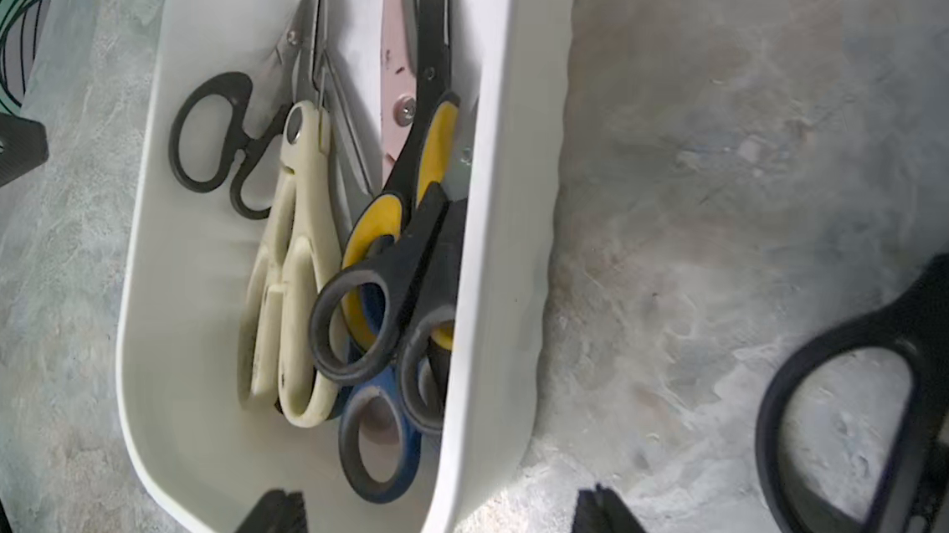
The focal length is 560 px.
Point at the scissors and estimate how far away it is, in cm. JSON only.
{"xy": [299, 248], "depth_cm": 22.1}
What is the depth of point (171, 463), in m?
0.20
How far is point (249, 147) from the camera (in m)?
0.25
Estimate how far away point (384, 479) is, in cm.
18.6
